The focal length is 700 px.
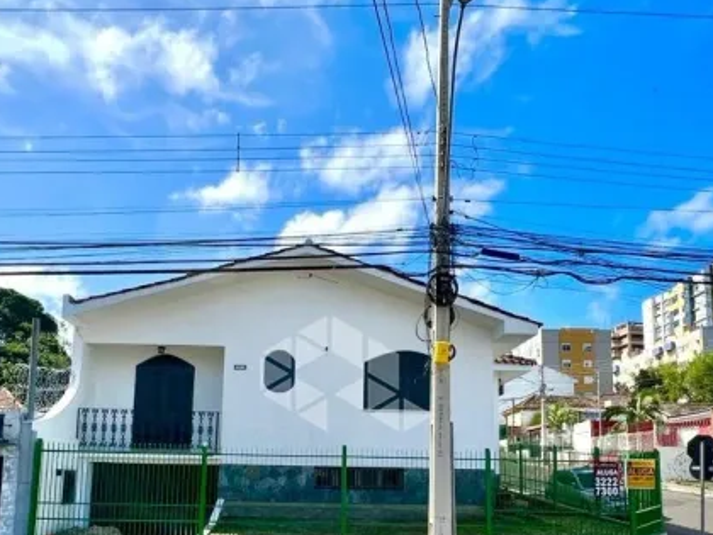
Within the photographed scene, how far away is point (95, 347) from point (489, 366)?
372 inches

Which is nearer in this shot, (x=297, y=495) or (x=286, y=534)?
(x=286, y=534)

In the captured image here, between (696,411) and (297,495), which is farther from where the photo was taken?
(696,411)

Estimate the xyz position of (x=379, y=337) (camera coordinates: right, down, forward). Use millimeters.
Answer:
(531, 1720, 16443)

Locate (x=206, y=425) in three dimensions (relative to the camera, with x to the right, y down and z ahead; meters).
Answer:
(-3.52, 3.73, 15.84)

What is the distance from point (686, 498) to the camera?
94.7 feet

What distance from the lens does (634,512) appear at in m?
11.1

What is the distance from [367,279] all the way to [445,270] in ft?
20.4

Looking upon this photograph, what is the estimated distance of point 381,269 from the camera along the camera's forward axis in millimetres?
16267

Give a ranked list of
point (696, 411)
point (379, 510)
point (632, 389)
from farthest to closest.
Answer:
point (632, 389), point (696, 411), point (379, 510)

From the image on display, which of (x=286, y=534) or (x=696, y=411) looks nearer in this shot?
(x=286, y=534)

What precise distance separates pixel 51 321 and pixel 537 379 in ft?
105

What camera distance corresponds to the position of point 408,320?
16719mm

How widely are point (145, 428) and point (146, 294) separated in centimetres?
316

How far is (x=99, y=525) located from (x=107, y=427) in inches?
125

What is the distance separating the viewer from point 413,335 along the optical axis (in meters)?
16.6

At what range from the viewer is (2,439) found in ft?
37.4

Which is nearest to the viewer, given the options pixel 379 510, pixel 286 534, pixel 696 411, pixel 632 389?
pixel 286 534

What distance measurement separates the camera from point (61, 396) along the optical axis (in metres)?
16.5

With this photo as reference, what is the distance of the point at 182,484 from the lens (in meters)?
13.5

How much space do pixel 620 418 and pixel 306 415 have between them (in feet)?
120

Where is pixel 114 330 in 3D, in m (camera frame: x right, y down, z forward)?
(-5.64, 1.53, 16.09)

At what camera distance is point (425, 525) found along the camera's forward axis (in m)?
13.8
